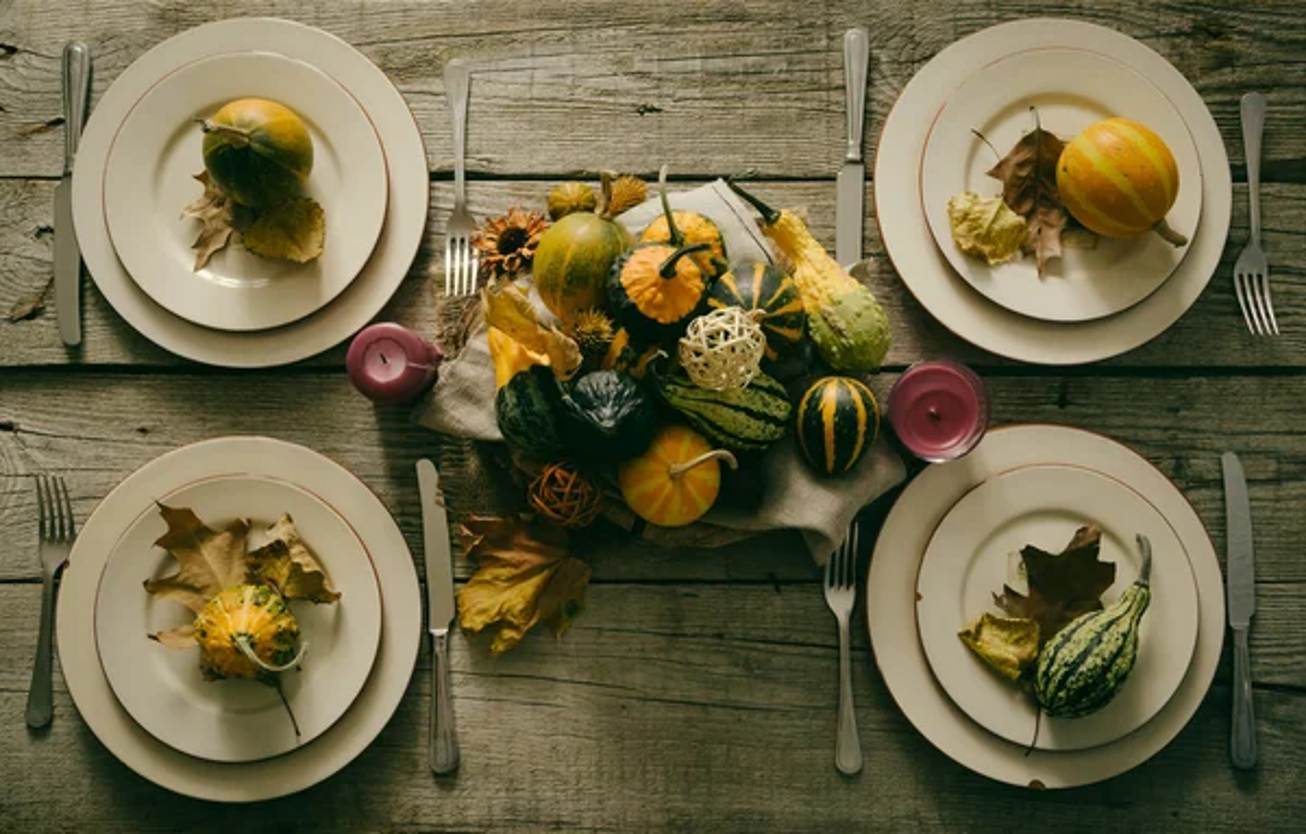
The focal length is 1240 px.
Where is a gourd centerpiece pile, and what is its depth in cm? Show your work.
Location: (671, 351)
Edge pixels: (488, 334), (876, 369)
Span in the image = √((876 - 488)² + (369 - 334)²) = 390 px
Actual span ≈ 26.3 cm
Distance = focal length × actual span / span in the image = 1240 × 26.3 / 390 = 83.6 cm
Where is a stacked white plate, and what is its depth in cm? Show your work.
Location: (976, 565)
Edge pixels: (937, 469), (1154, 752)
Span in the image = √((1154 - 937)² + (752 - 469)²) = 357 px
Actual span ≈ 26.6 cm
Distance = focal length × actual span / span in the image = 1240 × 26.6 / 357 = 92.4 cm
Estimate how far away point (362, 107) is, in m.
0.944
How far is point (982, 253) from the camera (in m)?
0.926
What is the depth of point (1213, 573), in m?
0.927
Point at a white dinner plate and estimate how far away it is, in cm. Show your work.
Location: (358, 713)
Edge pixels: (118, 756), (362, 482)
Span in the image = √((362 - 118)² + (756 - 482)²) = 367 px
Actual span ≈ 27.4 cm
Distance = focal length × actual span / span in the image = 1240 × 27.4 / 367 = 92.6 cm
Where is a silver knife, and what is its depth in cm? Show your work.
Location: (1239, 608)
Edge pixels: (1230, 451), (1246, 769)
Span in the image = √((1246 - 1230)² + (769 - 451)²) = 318 px
Actual span ≈ 24.3 cm
Distance = focal length × actual span / span in the image = 1240 × 24.3 / 318 = 94.8 cm
